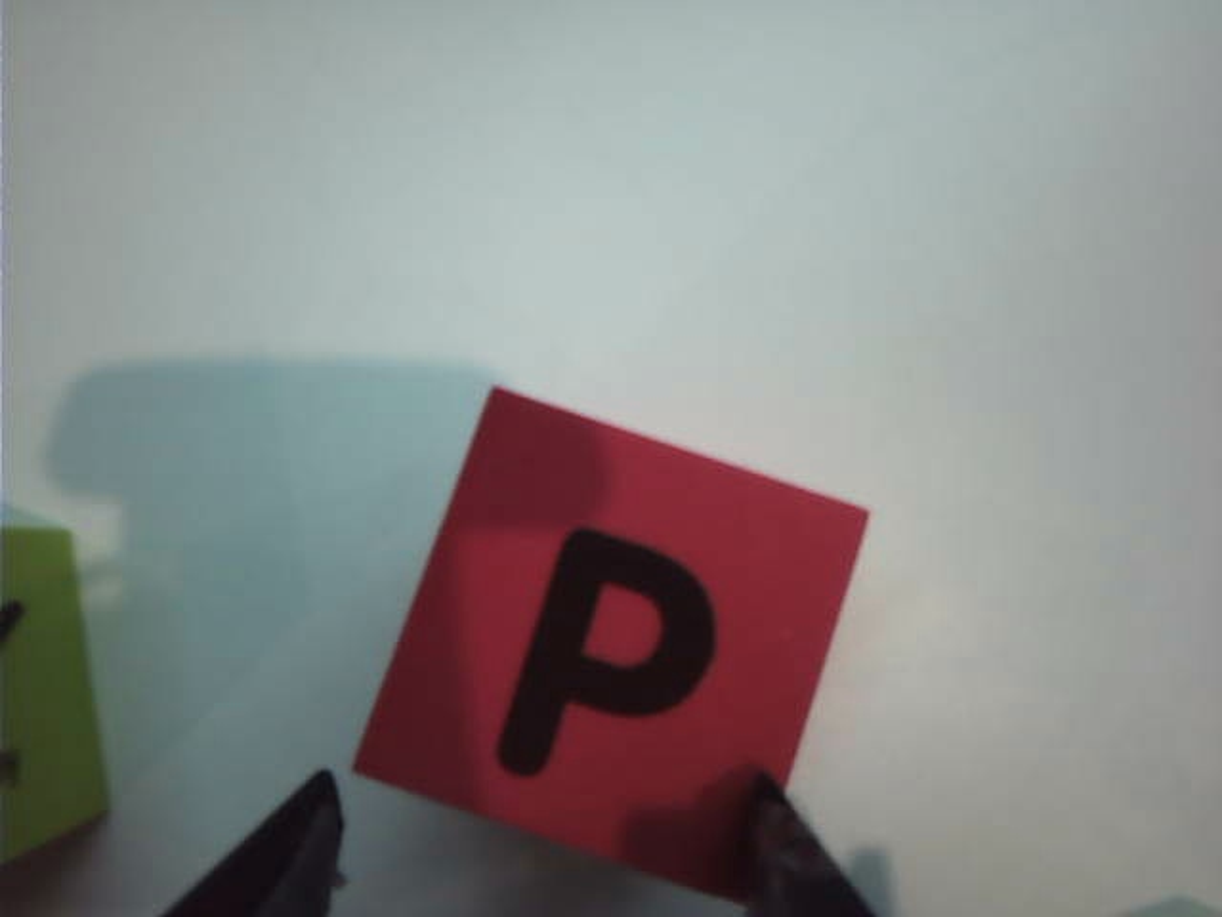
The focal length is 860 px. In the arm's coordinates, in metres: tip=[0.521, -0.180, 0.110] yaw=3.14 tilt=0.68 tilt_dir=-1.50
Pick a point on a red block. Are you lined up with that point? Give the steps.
Red block: at (642, 788)
Where the gripper would land, going straight down: (543, 806)
Gap right in the picture ~ 0.011 m
Gap up in the picture ~ 0.002 m
Picture right, in the arm's axes = (cos(yaw), sin(yaw)) = (cos(3.14), sin(3.14)) = (-1.000, 0.002)
Picture up, in the arm's axes = (-sin(yaw), cos(yaw)) = (-0.002, -1.000)
Move = gap right * picture right + gap up * picture up = 0.011 * (-1.000, 0.002) + 0.002 * (-0.002, -1.000) = (-0.011, -0.002) m
New position = tip + move = (0.521, -0.180) + (-0.011, -0.002) = (0.510, -0.182) m
Distance to move = sqrt((-0.011)**2 + (-0.002)**2) = 0.011 m
Lined up (within 0.02 m)? 0.011 < 0.02, so yes
